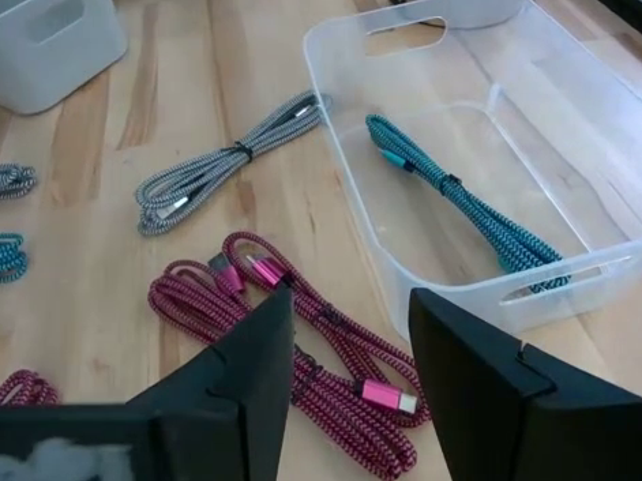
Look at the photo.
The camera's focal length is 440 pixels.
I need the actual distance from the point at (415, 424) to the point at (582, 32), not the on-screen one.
36 centimetres
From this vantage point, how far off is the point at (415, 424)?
20 centimetres
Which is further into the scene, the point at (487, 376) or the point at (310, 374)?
the point at (310, 374)
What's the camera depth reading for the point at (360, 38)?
28 centimetres
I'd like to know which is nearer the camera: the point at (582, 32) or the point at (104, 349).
the point at (104, 349)
